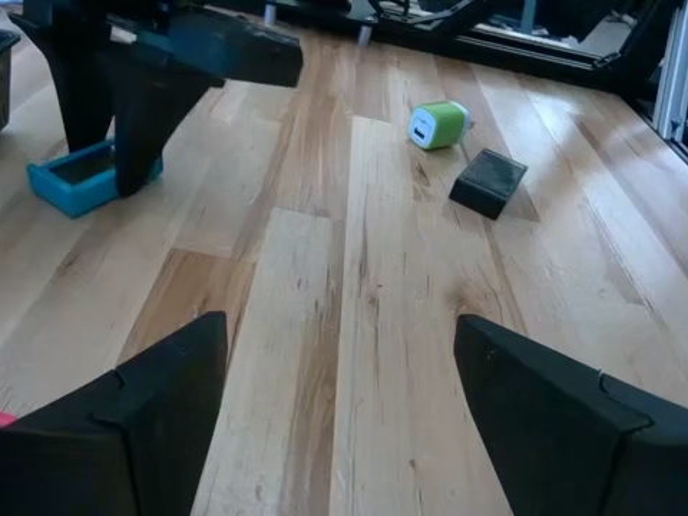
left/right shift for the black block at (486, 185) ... right 0.109 meters
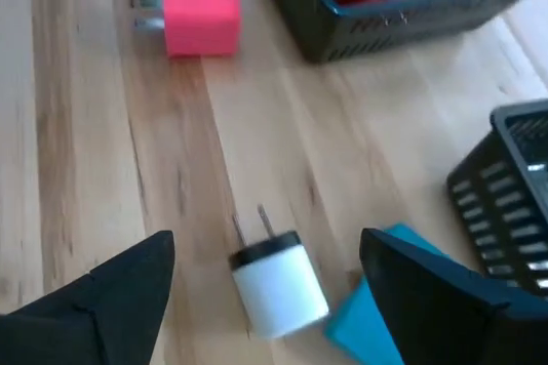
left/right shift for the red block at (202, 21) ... left 0.031 meters
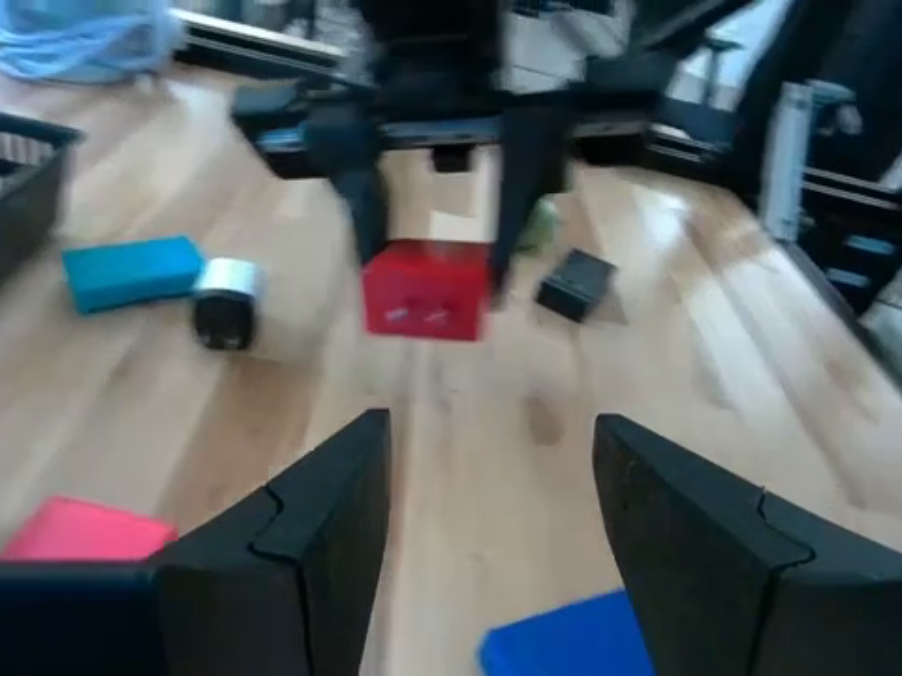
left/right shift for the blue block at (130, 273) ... left 0.161 meters
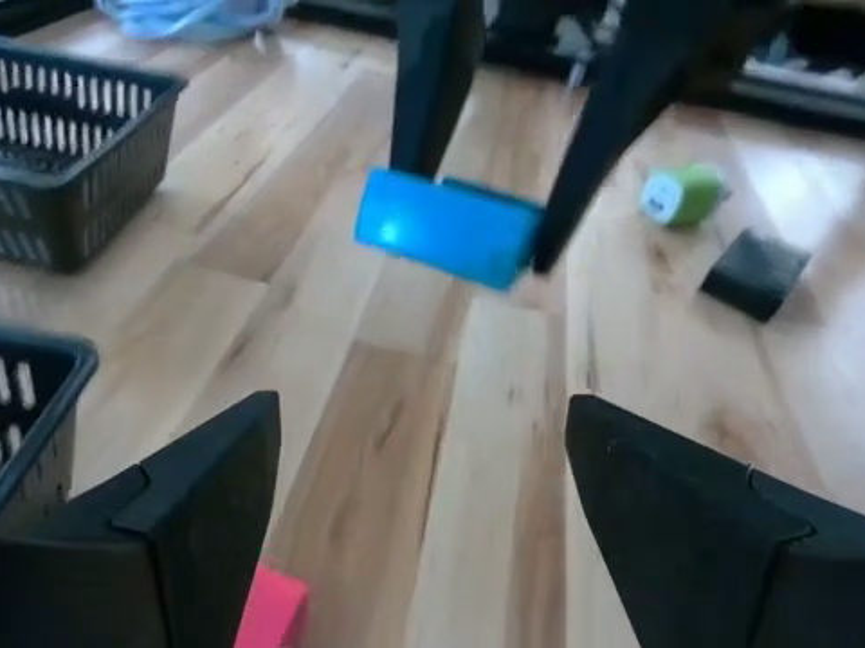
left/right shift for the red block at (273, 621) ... left 0.032 meters
